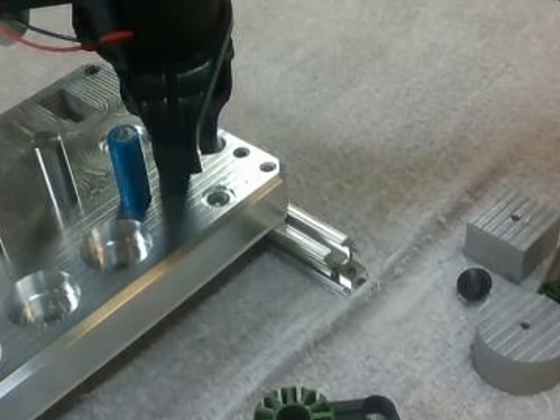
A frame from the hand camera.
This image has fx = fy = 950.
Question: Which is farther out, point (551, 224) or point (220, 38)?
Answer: point (551, 224)

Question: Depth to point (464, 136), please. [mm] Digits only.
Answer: 647

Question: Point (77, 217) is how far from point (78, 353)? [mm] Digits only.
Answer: 87

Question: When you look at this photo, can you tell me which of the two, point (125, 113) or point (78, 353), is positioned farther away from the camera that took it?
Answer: point (125, 113)

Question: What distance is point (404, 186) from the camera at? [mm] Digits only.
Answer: 613

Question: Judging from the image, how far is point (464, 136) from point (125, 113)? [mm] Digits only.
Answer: 225

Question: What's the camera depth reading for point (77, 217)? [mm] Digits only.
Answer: 528

